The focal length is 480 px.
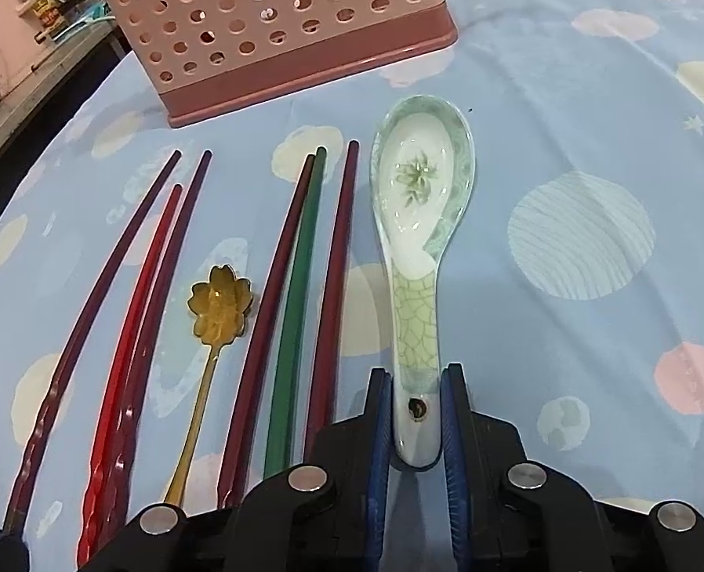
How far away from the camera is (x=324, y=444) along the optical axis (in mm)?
92

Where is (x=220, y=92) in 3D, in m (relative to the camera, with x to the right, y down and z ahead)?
(-0.079, -0.110, 0.261)

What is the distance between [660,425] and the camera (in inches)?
3.78

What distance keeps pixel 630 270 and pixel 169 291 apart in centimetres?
16.7

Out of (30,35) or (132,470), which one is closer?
(132,470)

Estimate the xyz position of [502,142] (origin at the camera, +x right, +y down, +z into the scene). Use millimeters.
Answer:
(55, -54, 170)

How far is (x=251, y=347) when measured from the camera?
0.500 ft

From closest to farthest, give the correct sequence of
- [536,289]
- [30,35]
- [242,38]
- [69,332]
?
1. [536,289]
2. [69,332]
3. [242,38]
4. [30,35]

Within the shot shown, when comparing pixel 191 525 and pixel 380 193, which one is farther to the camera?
pixel 380 193

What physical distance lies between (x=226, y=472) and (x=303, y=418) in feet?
0.092

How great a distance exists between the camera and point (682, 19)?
7.40 inches

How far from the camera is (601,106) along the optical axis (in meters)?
0.164

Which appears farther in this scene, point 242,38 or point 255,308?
point 242,38

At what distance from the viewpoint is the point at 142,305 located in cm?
18.9

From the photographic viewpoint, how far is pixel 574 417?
0.107 meters

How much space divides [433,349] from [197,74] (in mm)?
215

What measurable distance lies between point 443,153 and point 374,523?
0.417 ft

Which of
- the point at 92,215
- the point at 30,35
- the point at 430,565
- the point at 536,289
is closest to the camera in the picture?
the point at 430,565

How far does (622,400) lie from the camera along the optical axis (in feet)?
0.340

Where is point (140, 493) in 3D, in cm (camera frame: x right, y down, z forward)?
(-7.1, 6.7, 13.8)

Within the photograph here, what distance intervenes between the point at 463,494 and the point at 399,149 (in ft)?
0.395

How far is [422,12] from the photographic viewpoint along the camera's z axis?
0.739 ft

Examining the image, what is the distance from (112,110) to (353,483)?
1.231 ft
